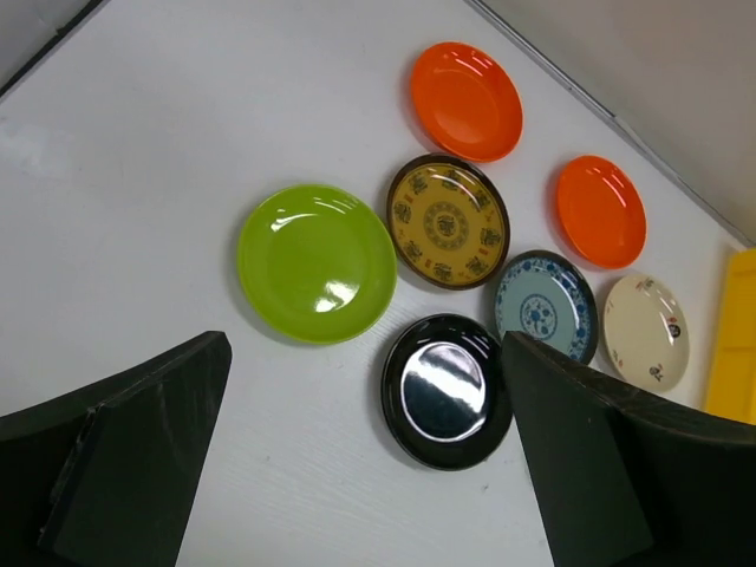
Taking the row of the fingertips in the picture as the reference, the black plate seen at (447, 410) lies below it.
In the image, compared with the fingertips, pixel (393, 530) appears lower.
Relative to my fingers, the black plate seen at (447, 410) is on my right.
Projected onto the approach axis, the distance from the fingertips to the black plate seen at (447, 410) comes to 0.114m.
